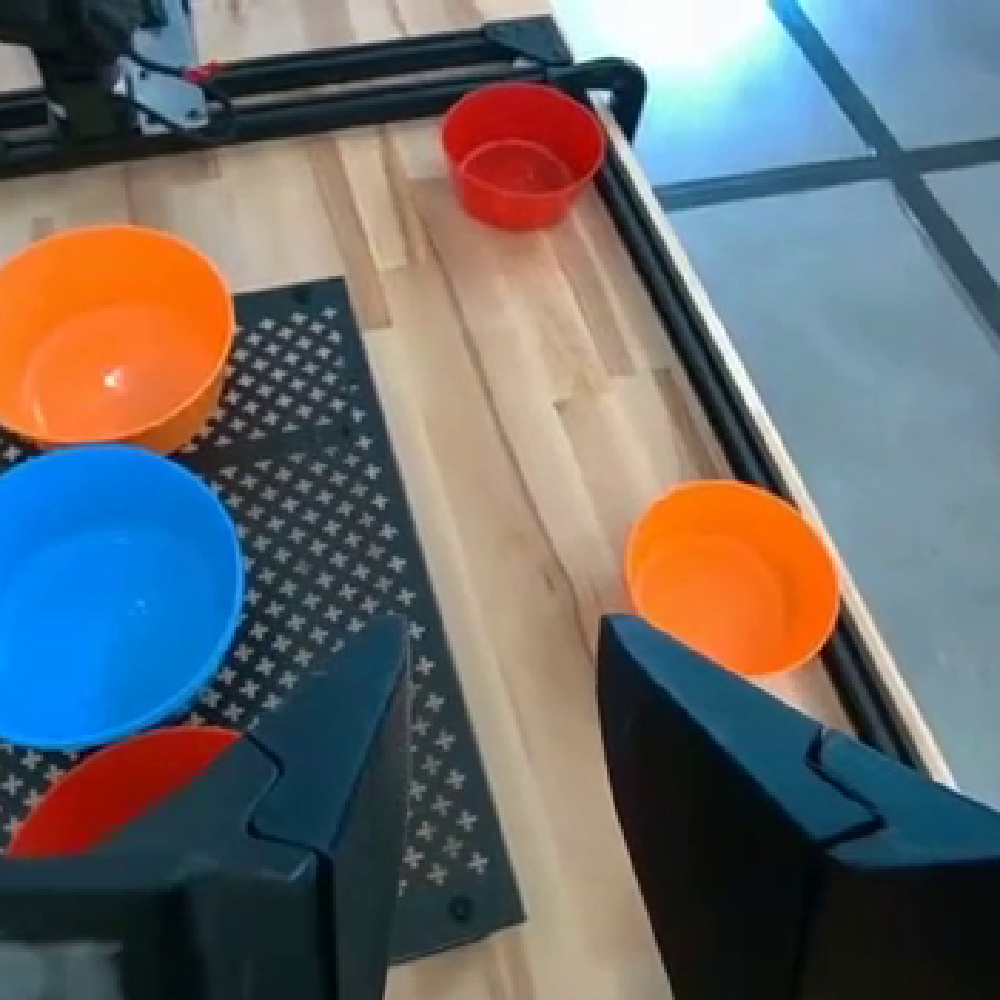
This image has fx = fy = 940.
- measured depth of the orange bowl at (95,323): 45.3 cm
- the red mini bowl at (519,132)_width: 11.7 cm
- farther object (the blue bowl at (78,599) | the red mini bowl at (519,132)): The red mini bowl
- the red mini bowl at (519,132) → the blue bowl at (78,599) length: 52.1 cm
